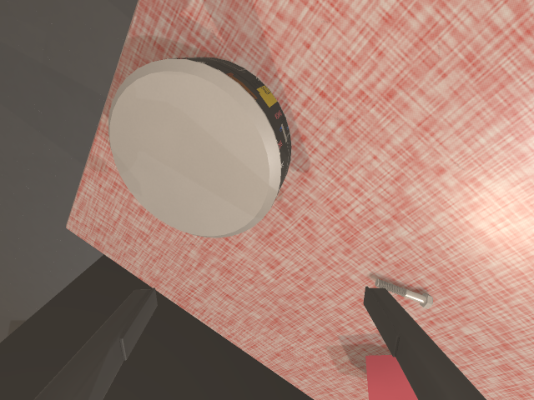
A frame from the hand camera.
- how much to move the arm left or right and up or down so it lines up with point x=79, y=205
Measure in centimetres. Tell me briefly.
- 13.9 centimetres left and 0.4 centimetres up in the gripper's frame.
- Estimate the left/right move needed to align the gripper with the block. Measure in centimetres. Tell me briefly.
- My estimate is 8.8 centimetres right.
- Along the gripper's pointing direction, how far is the fingertip plane from the bolt? Measure in centimetres. Tell me briefly.
- The bolt: 4.6 centimetres.
- I want to touch the can. How should I move, in my own frame? Measure in centimetres. Answer in a sentence.
- 2.5 centimetres left, 5.6 centimetres up and 2.5 centimetres forward to get there.
